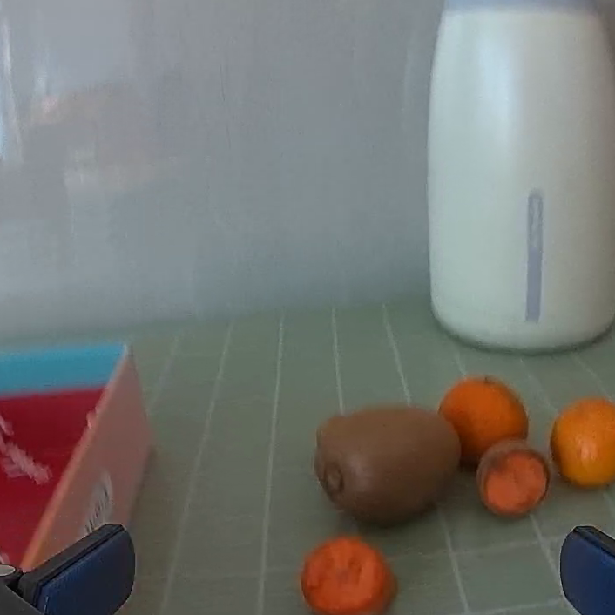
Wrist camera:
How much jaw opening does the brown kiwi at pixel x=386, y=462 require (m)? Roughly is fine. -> 0.06 meters.
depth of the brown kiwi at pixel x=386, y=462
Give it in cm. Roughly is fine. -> 25 centimeters.
